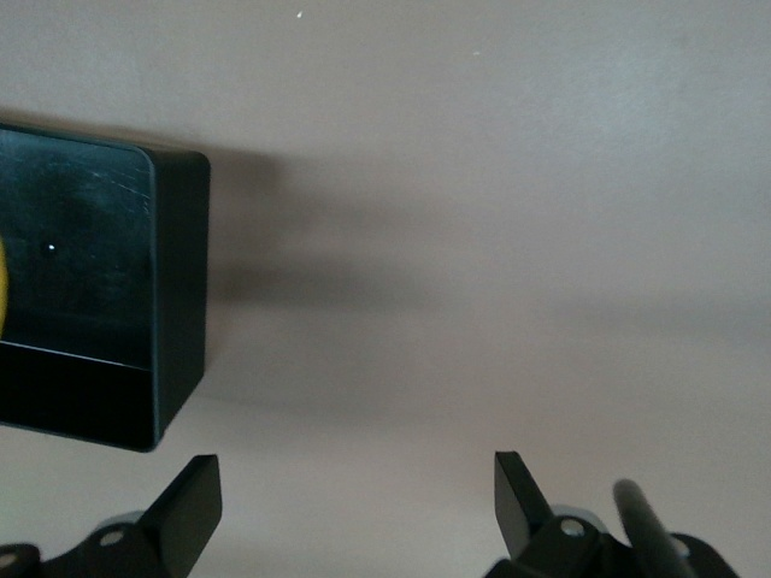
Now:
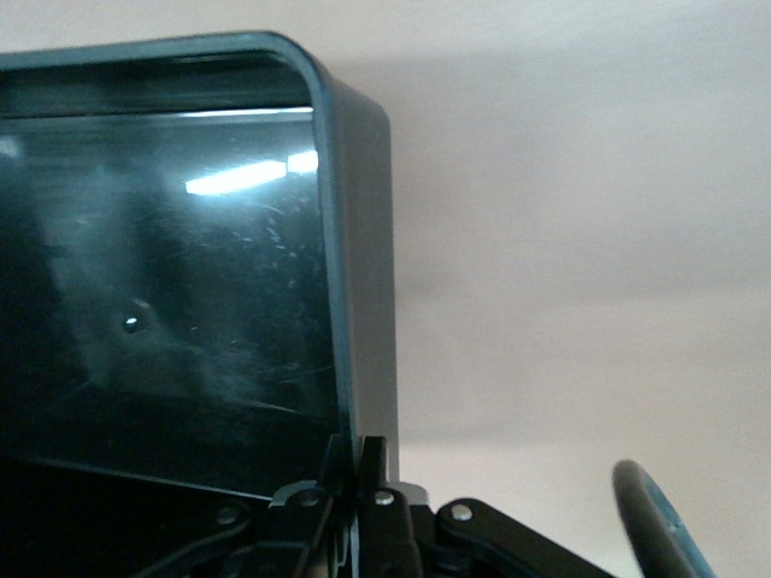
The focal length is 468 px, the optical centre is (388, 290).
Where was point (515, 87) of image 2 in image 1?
[430, 145]
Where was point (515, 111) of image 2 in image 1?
[429, 159]
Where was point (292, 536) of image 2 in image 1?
on the gripper
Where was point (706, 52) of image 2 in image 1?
[549, 148]
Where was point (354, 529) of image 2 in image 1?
on the gripper
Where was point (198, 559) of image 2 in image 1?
on the gripper
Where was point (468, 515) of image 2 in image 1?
on the gripper
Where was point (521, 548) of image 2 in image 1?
on the gripper
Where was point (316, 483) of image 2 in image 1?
on the gripper
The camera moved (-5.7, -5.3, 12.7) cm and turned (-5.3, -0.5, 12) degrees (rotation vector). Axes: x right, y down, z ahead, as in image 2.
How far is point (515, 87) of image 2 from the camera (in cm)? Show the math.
In image 1: (430, 145)
Lens distortion: small
With the camera's turn undone = (430, 145) rotated by (5.3, 0.5, -12) degrees = (399, 90)
Parallax in x = 399 - 515 = -116 px
Pixels from centre = 399 - 388 = 11 px
Depth = (focal length * move right - pixels from centre * move ahead) / parallax = (468 * (-5.7) - 11 * 12.7) / (-116) = (-2667.6 - 139.7) / (-116) = -2807.3 / (-116) = 24.2 cm
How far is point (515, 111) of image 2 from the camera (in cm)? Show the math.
In image 1: (429, 159)
Lens distortion: small
With the camera's turn undone = (429, 159) rotated by (5.3, 0.5, -12) degrees = (401, 105)
Parallax in x = 401 - 515 = -114 px
Pixels from centre = 401 - 388 = 13 px
Depth = (focal length * move right - pixels from centre * move ahead) / parallax = (468 * (-5.7) - 13 * 12.7) / (-114) = (-2667.6 - 165.1) / (-114) = -2832.7 / (-114) = 24.8 cm
